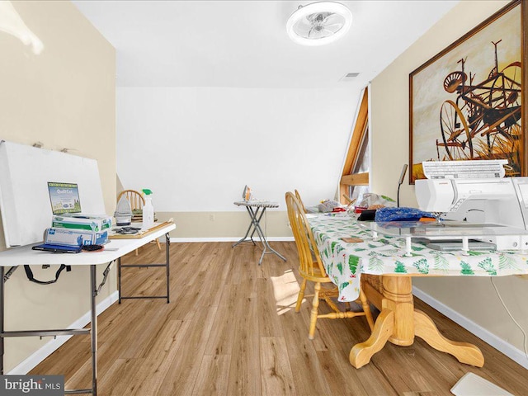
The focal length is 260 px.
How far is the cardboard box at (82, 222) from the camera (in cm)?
125.4
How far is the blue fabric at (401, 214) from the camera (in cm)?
150.4
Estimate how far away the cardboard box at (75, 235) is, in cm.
122.3
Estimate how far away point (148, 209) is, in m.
1.837
